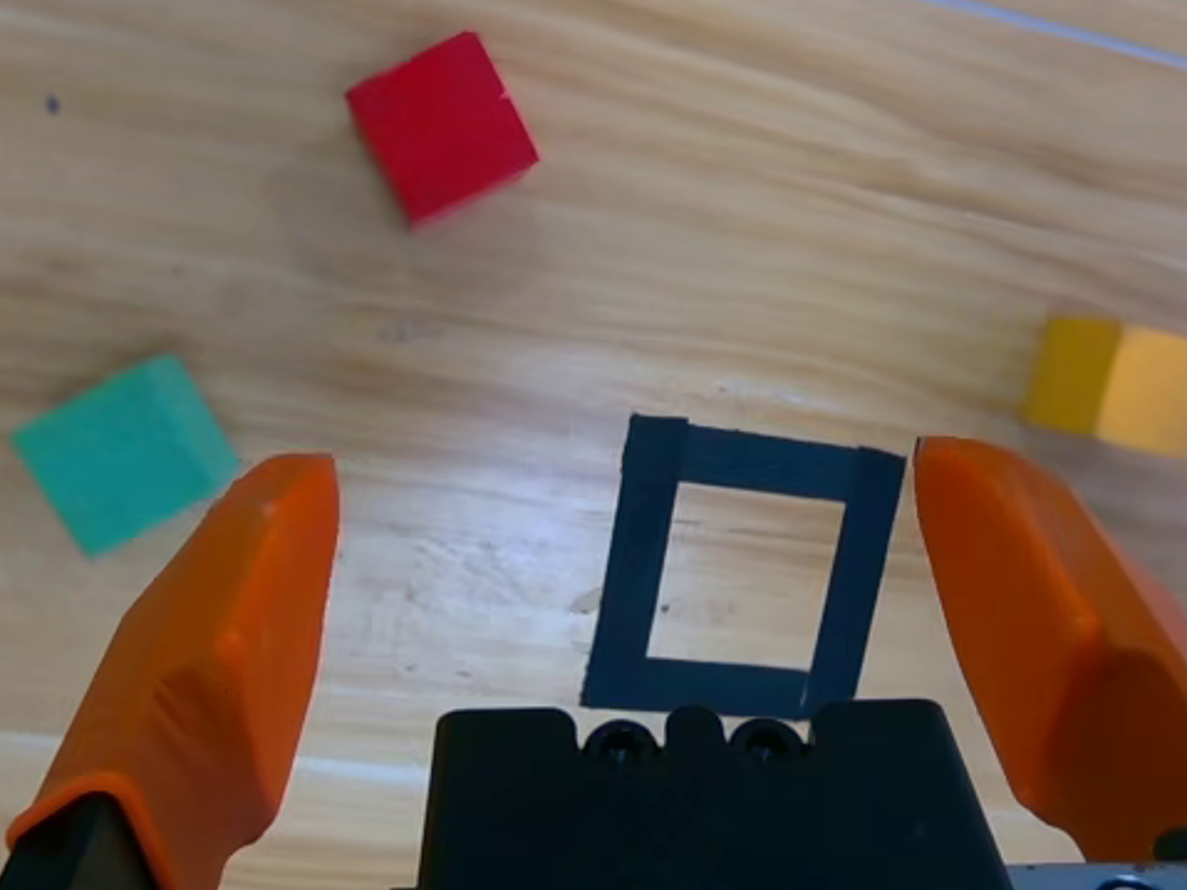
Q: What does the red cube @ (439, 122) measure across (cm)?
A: 4.0 cm
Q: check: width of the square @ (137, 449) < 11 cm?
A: yes
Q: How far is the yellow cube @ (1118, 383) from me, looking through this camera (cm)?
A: 31.3 cm
